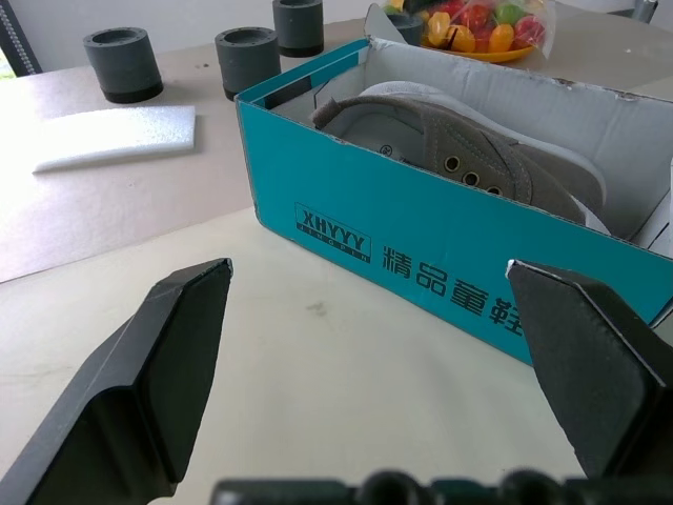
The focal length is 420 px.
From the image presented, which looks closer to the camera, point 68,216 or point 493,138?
point 493,138

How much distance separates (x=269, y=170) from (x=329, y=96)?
81mm

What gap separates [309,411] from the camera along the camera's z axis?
0.183m

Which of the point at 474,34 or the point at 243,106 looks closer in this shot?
the point at 243,106

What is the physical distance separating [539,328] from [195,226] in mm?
246

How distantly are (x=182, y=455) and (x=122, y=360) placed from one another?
2.2 cm

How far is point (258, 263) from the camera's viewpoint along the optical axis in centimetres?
25.5

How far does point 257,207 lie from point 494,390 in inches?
6.81

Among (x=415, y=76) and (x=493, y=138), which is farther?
(x=415, y=76)

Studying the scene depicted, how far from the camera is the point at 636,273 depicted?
14.2cm

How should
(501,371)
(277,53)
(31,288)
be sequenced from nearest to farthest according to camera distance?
(501,371) → (31,288) → (277,53)

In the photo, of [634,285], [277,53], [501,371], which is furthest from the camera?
[277,53]

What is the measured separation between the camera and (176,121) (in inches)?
15.61

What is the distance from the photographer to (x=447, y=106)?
0.744 feet

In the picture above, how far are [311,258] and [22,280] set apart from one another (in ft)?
0.580

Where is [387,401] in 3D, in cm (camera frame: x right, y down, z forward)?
(2.4, 6.8, 18.7)

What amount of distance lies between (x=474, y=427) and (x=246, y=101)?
197 millimetres

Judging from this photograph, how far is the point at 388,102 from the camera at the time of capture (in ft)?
0.707

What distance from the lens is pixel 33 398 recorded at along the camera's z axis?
0.191m

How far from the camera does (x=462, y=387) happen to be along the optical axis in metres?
0.191

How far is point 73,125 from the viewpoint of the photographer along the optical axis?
1.286ft

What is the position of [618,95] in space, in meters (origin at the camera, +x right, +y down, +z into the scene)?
(0.152, -0.083, 0.219)

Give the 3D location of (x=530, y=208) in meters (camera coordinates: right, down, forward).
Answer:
(0.072, -0.016, 0.152)
